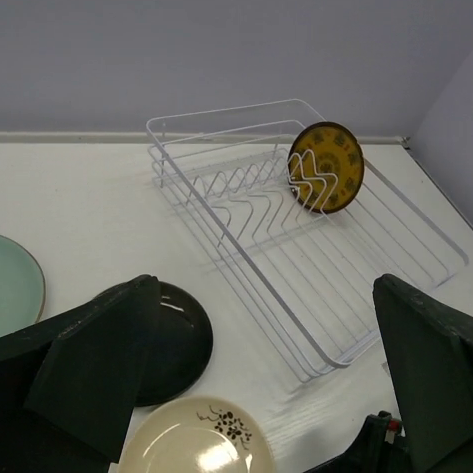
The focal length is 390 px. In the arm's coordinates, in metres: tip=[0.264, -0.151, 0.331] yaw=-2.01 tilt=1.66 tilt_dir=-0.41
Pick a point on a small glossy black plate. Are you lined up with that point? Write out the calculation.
Small glossy black plate: pixel (174, 338)
Going straight down, the gripper lands: below the picture
Error right in the picture: about -0.022 m
Error up in the picture: about 0.142 m
Picture right, in the arm's axes = (cos(yaw), sin(yaw)) = (cos(-2.01), sin(-2.01)) = (-0.425, -0.905)
Picture up, in the arm's axes = (-sin(yaw), cos(yaw)) = (0.905, -0.425)
Move = error right * picture right + error up * picture up = -0.022 * (-0.425, -0.905) + 0.142 * (0.905, -0.425) = (0.138, -0.040) m
Target = tip + move = (0.264, -0.151) + (0.138, -0.040) = (0.402, -0.191) m
Length of the move = sqrt(0.138^2 + (-0.040)^2) = 0.144 m
Lined up (within 0.02 m)? 0.144 >= 0.02, so no
